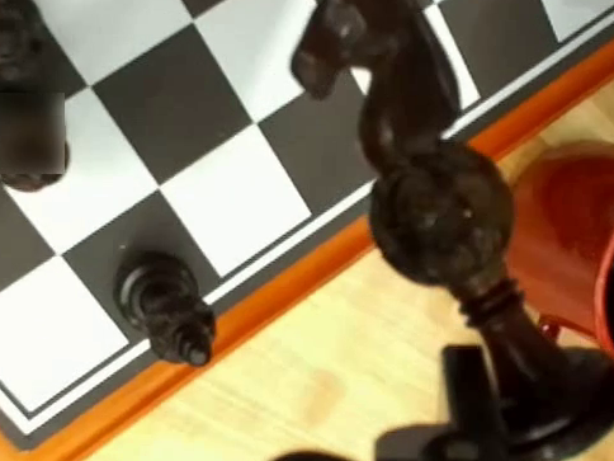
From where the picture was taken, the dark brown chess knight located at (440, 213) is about 149 mm away.
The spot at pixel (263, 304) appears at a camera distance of 354 mm.
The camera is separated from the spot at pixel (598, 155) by 374 mm.
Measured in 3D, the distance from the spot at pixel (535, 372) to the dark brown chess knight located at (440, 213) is 32 mm.
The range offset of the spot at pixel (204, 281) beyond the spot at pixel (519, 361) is 187 mm.
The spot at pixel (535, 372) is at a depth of 155 mm.
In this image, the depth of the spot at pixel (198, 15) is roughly 318 mm.
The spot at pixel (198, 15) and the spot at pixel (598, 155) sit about 168 mm from each other.
